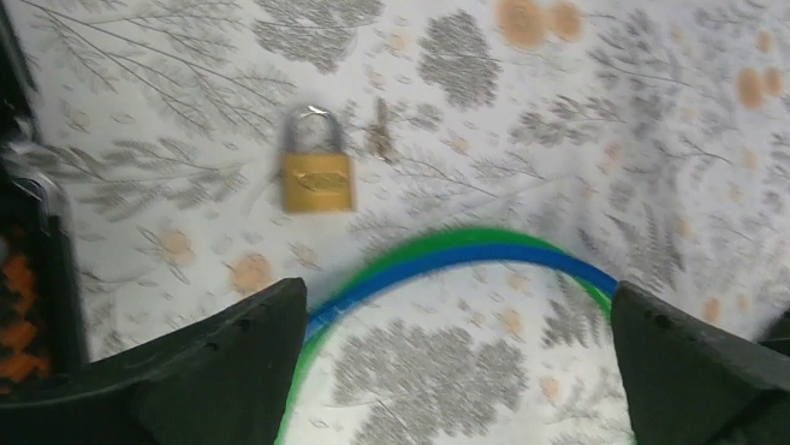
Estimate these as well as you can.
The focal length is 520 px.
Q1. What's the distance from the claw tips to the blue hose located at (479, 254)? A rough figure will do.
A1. About 0.16 metres.

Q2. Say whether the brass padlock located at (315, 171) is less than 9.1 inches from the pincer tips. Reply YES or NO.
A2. YES.

